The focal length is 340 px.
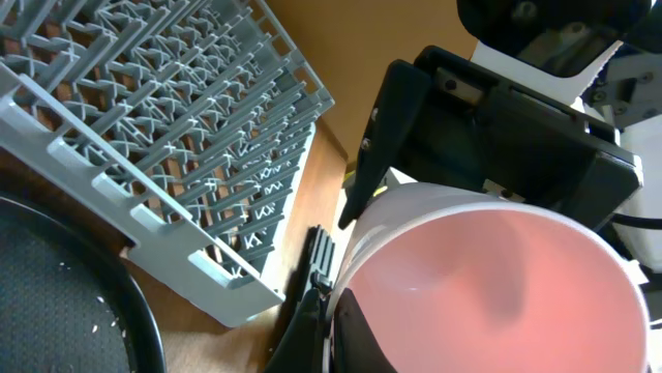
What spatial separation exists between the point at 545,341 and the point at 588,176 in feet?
0.22

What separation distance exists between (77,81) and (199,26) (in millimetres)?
271

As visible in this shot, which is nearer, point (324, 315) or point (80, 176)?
point (324, 315)

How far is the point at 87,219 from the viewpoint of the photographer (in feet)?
1.06

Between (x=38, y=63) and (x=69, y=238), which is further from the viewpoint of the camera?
(x=38, y=63)

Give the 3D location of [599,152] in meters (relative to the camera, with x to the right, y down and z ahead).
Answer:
(0.110, -0.014, 0.137)

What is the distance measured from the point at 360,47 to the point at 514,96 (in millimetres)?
661

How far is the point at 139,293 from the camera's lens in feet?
1.05

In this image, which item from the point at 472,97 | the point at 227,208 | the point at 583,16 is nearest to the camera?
the point at 583,16

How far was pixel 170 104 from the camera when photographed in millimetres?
445

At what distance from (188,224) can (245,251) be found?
16.0 cm

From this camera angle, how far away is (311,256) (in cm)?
58.2

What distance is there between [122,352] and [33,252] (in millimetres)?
117

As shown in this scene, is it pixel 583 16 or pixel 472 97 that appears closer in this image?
pixel 583 16

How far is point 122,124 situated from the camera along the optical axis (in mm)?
384

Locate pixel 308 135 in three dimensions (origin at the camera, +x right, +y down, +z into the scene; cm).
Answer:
(-4.4, -9.9, 64.4)

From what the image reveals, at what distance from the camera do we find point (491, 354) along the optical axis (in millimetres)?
121

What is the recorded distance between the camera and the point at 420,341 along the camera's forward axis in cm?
12.6

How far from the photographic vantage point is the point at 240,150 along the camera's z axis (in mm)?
532

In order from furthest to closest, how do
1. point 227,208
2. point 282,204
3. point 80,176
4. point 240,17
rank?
point 240,17, point 282,204, point 227,208, point 80,176

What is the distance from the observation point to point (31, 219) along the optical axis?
0.28 meters

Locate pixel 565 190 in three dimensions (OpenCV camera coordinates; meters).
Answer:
(0.102, 0.001, 0.145)

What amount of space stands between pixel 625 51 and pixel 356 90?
26.34 inches
